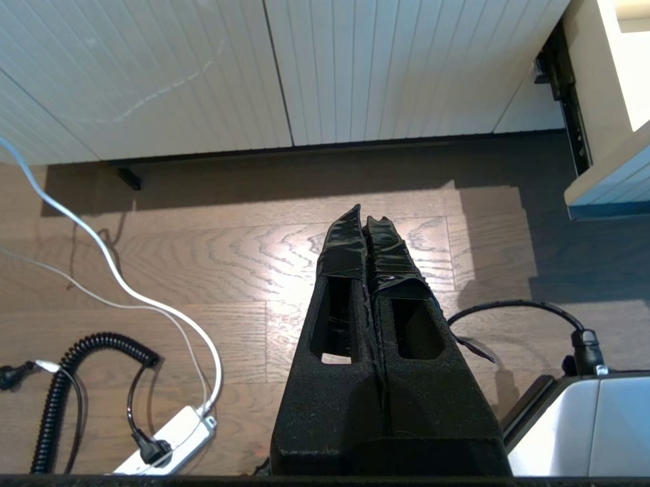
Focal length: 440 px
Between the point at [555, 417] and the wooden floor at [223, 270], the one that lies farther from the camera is the wooden floor at [223, 270].
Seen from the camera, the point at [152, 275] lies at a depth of 77 cm.
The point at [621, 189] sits 44 cm from the camera.
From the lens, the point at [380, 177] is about 81 cm away.
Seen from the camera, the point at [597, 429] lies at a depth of 44 cm.
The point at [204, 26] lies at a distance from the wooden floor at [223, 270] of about 42 cm.
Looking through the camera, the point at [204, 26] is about 45 cm away.
